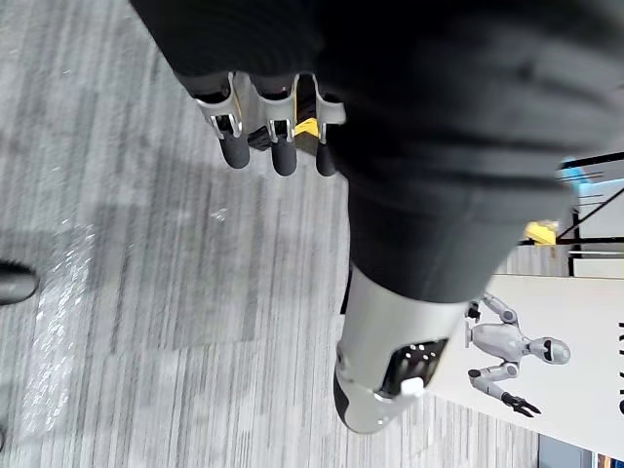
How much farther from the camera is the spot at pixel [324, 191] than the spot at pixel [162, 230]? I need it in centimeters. 28.9 cm
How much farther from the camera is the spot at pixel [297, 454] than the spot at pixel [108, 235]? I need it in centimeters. 22.6 cm
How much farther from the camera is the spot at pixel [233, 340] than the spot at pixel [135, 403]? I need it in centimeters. 11.5 cm
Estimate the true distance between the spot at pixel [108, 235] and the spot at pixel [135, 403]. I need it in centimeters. 30.5 cm
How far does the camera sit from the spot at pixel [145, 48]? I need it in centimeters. 55.8 cm
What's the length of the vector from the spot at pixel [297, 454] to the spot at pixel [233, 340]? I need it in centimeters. 35.9 cm
